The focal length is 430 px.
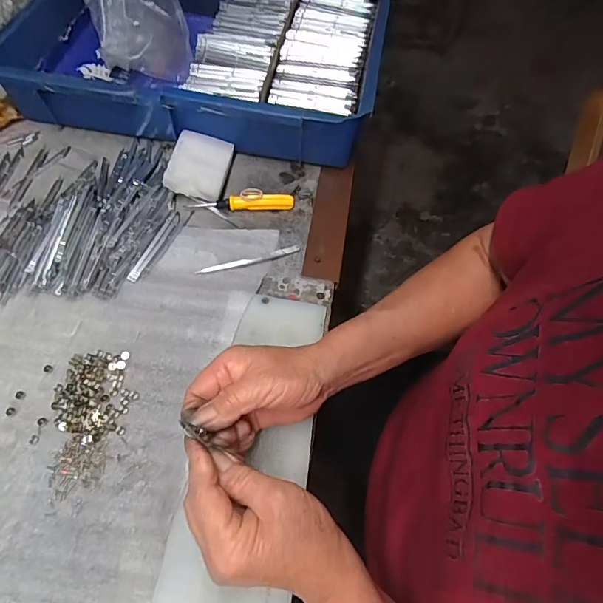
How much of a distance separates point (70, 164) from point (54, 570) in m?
0.404

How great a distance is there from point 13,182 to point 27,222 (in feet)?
0.228

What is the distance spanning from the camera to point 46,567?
1.001 feet

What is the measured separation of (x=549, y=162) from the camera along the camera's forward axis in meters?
1.324

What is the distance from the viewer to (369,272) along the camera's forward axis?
1.199m

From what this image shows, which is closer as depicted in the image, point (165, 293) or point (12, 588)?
point (12, 588)

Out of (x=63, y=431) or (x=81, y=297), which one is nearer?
(x=63, y=431)

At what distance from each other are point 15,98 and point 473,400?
564mm

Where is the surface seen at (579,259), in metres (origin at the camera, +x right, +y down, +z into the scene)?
(0.147, -0.022, 0.229)

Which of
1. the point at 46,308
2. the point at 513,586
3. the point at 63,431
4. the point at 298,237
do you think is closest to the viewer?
the point at 513,586

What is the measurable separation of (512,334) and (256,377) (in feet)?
0.533

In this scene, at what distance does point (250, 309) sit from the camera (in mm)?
402

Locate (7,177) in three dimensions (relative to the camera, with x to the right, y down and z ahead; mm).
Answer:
(-322, -136, 476)

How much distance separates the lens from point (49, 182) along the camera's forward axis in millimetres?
473

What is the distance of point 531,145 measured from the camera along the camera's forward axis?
135.6cm

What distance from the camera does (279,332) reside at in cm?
39.9

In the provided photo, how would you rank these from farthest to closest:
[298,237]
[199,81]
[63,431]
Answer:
[199,81] > [298,237] > [63,431]

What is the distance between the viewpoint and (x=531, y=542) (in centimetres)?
20.4

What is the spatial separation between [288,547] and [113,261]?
1.010ft

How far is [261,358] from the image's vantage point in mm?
303

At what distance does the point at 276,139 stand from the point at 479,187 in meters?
1.032

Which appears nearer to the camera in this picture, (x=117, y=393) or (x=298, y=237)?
(x=117, y=393)

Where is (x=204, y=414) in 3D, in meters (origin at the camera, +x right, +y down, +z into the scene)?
(-0.064, 0.074, 0.287)
